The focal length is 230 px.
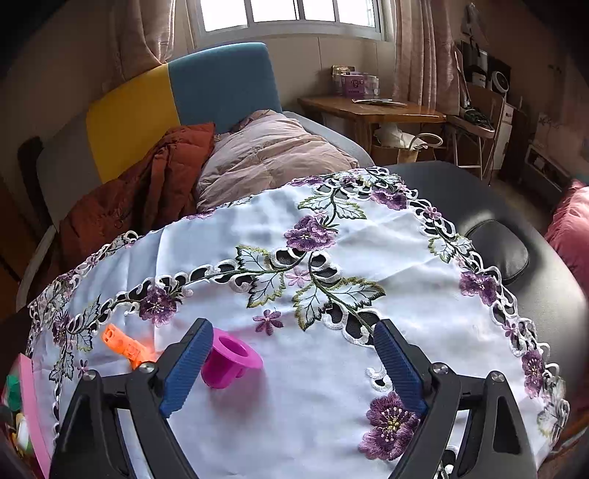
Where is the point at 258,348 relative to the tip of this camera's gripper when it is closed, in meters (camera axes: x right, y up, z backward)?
(-0.033, -0.047, -0.067)

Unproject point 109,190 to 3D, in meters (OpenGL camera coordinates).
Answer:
(-0.594, 0.219, -0.531)

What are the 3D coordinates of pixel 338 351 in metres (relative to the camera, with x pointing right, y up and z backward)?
(0.040, -0.083, -0.187)

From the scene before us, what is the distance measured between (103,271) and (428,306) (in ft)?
1.522

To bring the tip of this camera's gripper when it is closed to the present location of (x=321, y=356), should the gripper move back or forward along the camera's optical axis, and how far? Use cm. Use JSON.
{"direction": "forward", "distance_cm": 5.7}

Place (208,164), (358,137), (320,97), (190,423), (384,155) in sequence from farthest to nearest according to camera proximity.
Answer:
1. (320,97)
2. (384,155)
3. (358,137)
4. (208,164)
5. (190,423)

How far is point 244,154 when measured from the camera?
18.21 inches

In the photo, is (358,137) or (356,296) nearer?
(356,296)

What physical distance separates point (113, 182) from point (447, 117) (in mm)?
1737

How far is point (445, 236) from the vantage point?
0.262m

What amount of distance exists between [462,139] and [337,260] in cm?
166.1

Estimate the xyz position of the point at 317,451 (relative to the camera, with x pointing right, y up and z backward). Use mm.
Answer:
(19, -151, -128)

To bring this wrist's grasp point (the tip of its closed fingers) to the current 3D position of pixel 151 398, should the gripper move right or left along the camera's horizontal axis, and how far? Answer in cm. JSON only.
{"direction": "left", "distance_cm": 4.7}

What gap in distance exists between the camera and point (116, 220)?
1.470 ft

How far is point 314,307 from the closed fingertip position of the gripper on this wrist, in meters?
0.091

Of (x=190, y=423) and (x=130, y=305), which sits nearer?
(x=190, y=423)

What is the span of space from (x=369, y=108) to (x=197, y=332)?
89.5cm

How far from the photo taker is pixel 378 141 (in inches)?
31.24

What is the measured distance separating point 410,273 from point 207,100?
2.652 ft

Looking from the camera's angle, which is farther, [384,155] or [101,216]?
[384,155]

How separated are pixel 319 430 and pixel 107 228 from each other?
2.042ft

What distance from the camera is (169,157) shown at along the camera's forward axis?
0.464 metres

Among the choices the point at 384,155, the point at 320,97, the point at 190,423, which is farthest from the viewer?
the point at 320,97

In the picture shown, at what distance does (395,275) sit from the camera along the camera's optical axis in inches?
9.08

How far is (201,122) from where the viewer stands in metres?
0.646

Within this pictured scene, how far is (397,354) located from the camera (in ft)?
0.271

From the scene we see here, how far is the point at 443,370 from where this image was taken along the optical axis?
64mm
